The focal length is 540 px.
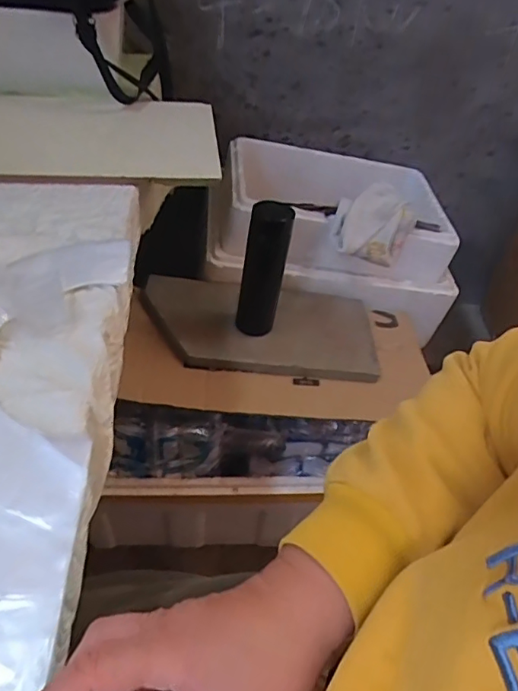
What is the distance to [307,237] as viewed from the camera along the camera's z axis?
92.3 cm

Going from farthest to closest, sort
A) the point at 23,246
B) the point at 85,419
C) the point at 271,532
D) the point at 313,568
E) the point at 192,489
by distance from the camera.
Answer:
the point at 271,532 > the point at 192,489 > the point at 23,246 > the point at 85,419 > the point at 313,568

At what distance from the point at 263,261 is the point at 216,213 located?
209mm

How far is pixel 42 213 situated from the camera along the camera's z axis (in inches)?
23.71

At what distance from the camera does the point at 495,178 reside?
1133 millimetres

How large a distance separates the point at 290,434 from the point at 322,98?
0.646 metres

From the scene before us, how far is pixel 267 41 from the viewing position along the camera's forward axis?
3.020 feet

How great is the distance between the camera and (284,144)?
1.057 metres

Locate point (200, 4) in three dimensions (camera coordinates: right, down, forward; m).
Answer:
(-0.098, -0.573, 0.897)

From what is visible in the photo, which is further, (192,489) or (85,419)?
(192,489)

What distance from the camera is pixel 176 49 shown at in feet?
3.215

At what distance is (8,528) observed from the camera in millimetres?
364

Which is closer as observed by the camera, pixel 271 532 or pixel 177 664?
pixel 177 664

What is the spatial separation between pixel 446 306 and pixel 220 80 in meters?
0.610

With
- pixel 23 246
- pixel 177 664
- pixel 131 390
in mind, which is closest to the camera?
pixel 177 664

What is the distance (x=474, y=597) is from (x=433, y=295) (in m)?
0.856

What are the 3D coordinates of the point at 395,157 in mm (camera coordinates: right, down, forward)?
(283, -390, 1110)

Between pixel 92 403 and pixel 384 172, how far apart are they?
2.812ft

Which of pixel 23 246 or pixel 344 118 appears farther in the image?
pixel 344 118

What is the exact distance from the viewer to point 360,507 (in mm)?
315

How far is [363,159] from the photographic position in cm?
107.2

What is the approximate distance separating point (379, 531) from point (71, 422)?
25.2 centimetres

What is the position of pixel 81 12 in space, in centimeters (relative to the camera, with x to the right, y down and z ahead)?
(-23.2, -43.4, 69.6)
